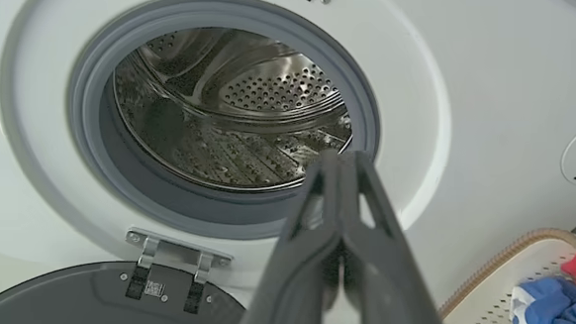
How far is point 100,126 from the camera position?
1.851 feet

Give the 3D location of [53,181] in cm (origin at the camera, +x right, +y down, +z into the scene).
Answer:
(-28.0, 2.3, 61.2)

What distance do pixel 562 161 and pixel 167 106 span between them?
63.1 cm

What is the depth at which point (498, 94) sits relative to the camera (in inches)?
18.67

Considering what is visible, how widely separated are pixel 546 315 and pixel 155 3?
0.471m

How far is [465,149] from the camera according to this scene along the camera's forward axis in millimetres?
521

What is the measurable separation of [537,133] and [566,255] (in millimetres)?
139

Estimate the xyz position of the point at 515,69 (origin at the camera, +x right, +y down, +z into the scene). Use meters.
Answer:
(0.221, -0.090, 0.455)

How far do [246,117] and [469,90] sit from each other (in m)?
0.565

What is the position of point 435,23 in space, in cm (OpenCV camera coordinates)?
(13.3, -12.6, 42.8)

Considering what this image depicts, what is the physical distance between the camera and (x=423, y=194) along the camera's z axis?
580mm

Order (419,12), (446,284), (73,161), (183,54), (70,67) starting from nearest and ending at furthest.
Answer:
1. (419,12)
2. (70,67)
3. (73,161)
4. (446,284)
5. (183,54)

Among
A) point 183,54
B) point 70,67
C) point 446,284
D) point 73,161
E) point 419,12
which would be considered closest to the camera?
point 419,12

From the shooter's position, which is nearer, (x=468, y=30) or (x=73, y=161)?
(x=468, y=30)

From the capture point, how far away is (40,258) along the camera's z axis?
68.0 cm

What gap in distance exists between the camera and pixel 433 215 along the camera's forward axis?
1.938ft

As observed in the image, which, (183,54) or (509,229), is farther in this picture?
(183,54)

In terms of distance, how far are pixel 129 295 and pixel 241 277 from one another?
0.154 meters

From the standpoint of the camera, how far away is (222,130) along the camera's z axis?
95.1 centimetres

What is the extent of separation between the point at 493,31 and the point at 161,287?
1.627 ft

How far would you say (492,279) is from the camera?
0.576 m

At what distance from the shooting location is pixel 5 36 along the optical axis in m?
0.469

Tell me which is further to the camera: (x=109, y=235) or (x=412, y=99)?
(x=109, y=235)
